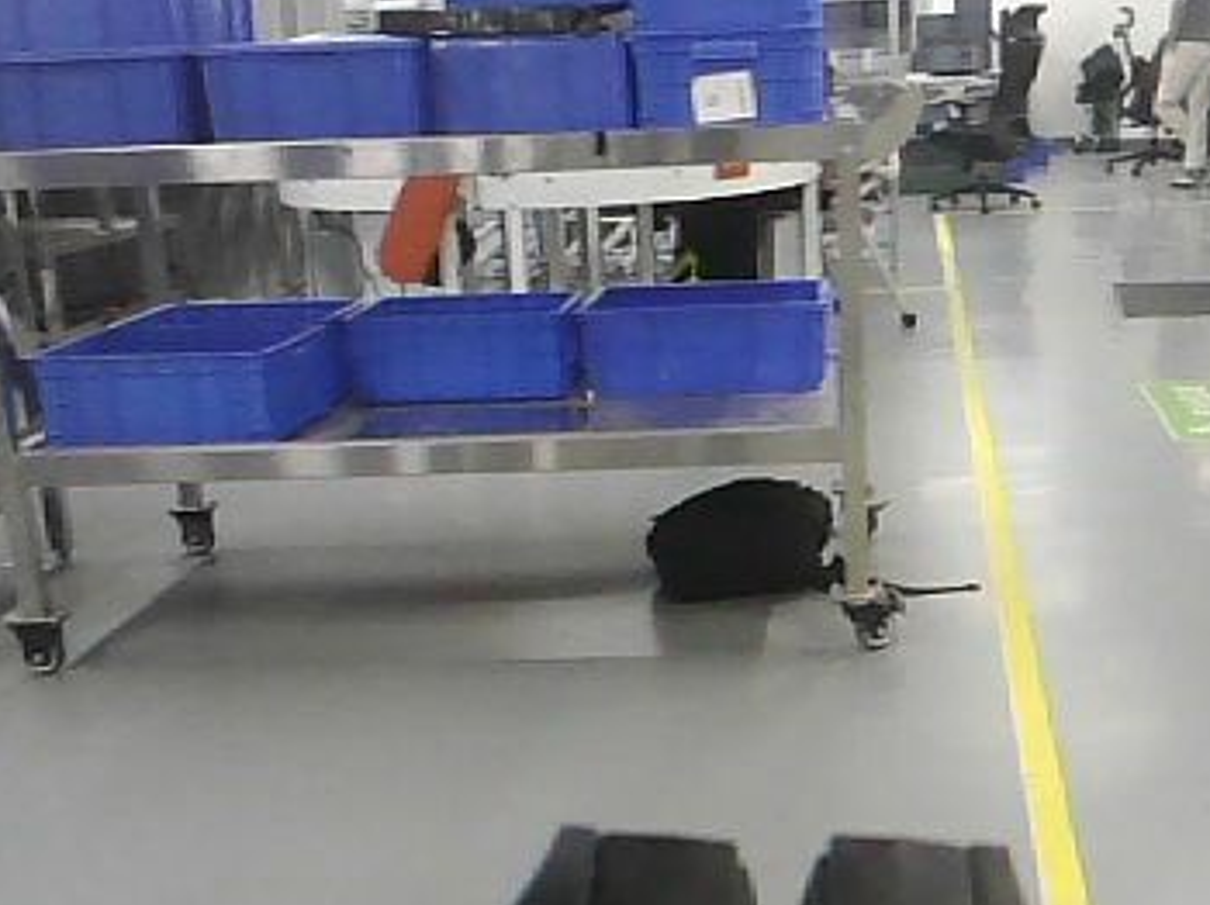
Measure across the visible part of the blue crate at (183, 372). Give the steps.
Actual span: about 47.9 cm
Opposite edges: (39, 376), (340, 369)
Span in pixels = sqrt((340 - 39)^2 + (376 - 369)^2) = 301 px
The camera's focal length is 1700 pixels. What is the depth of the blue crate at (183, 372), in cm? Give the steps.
Depth = focal length * actual span / span in pixels = 1700 * 47.9 / 301 = 270.5 cm
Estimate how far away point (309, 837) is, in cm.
230.2
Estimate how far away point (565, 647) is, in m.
2.926
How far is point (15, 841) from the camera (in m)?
2.330
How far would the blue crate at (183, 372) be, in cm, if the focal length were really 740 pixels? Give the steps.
Depth = focal length * actual span / span in pixels = 740 * 47.9 / 301 = 117.8 cm
